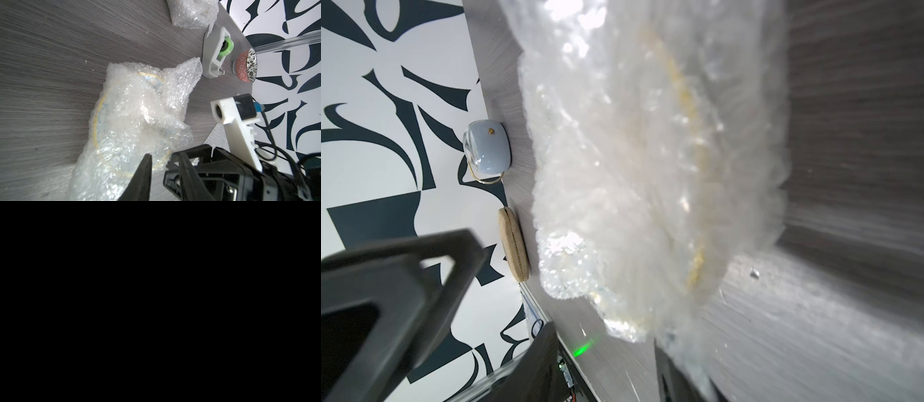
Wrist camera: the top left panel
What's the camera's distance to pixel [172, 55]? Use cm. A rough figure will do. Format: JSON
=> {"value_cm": 24}
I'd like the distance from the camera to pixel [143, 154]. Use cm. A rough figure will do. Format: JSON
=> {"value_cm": 13}
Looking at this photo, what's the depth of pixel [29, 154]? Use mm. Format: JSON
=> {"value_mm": 121}
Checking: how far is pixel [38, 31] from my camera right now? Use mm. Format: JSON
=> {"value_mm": 121}
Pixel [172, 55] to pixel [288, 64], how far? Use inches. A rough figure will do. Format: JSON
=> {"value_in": 26}
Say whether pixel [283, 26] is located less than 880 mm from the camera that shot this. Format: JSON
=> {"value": true}
